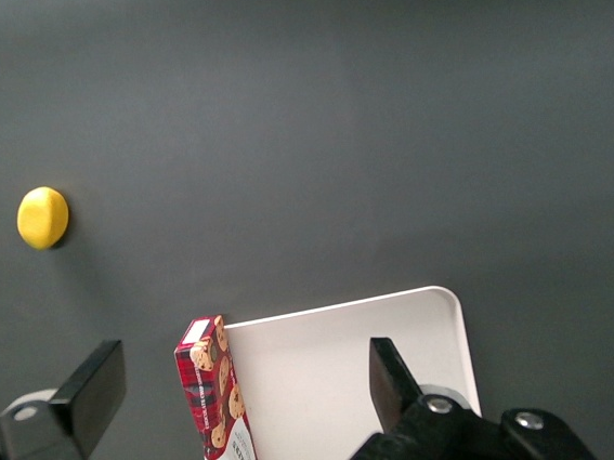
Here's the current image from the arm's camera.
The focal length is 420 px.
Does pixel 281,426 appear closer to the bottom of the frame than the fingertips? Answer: Yes.
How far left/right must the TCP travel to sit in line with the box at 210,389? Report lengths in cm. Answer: My estimate is 6.3 centimetres left.
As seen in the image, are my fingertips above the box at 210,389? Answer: Yes.
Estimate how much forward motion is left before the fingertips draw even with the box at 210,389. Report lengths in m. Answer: Estimated 0.302 metres.
